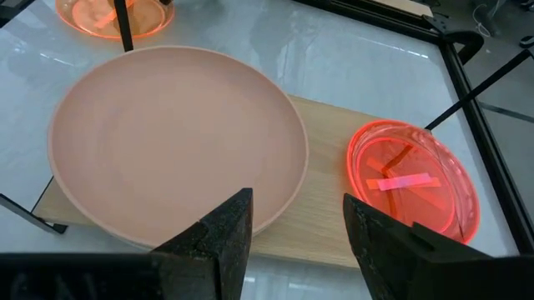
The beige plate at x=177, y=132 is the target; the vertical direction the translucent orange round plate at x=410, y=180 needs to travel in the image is up.
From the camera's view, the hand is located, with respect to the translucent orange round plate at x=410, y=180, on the left.
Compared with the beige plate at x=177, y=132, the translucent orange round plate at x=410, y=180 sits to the right in the photo.
